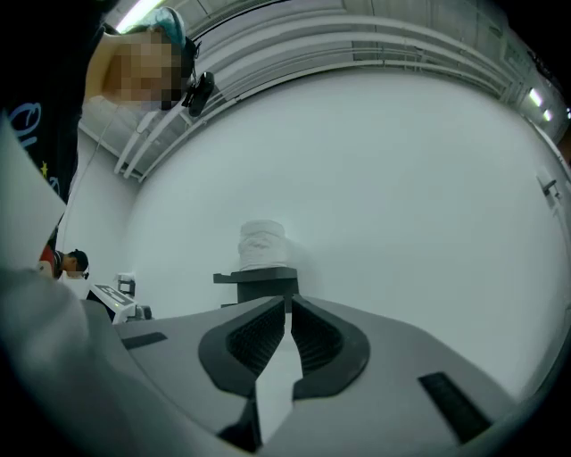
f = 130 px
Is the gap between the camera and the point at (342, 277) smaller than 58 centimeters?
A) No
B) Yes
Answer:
B)
